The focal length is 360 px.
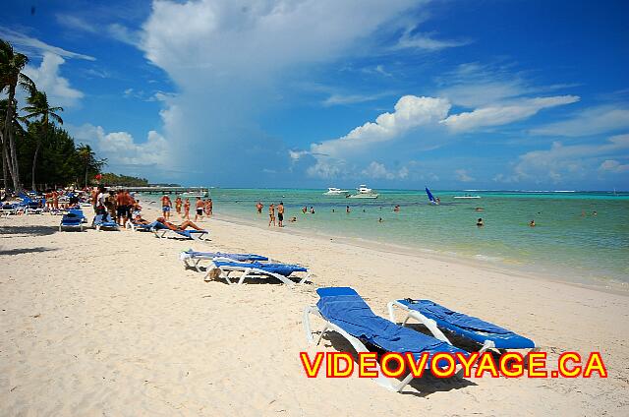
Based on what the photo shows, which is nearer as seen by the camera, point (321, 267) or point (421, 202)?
point (321, 267)

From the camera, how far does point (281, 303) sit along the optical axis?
636 centimetres

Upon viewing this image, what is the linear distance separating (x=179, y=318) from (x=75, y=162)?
2370 inches

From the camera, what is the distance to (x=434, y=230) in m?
20.3

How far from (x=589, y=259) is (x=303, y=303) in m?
11.4

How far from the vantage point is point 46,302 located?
572cm

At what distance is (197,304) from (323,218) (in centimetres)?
2243

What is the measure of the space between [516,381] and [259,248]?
1005cm

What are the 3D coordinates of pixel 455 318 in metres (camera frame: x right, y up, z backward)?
(1.86, -1.44, -4.80)

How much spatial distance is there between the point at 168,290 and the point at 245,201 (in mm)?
57057

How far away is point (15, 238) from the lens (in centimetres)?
1151

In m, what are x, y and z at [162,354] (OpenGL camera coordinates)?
(-1.76, -1.69, -4.23)

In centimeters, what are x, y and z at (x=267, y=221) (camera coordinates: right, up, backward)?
(-336, -95, -2622)

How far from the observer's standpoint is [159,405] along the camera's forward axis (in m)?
3.25

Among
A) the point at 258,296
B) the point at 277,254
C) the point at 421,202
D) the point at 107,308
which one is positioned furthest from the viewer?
the point at 421,202

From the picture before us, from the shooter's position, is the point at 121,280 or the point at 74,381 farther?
the point at 121,280

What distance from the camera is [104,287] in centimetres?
668

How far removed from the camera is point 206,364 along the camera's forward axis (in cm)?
406

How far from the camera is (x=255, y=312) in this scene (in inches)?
229

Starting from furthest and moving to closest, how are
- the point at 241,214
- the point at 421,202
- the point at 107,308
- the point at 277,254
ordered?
the point at 421,202 > the point at 241,214 > the point at 277,254 > the point at 107,308

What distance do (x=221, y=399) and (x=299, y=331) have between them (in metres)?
1.82

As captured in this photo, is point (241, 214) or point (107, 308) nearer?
point (107, 308)

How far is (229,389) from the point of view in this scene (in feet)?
11.8
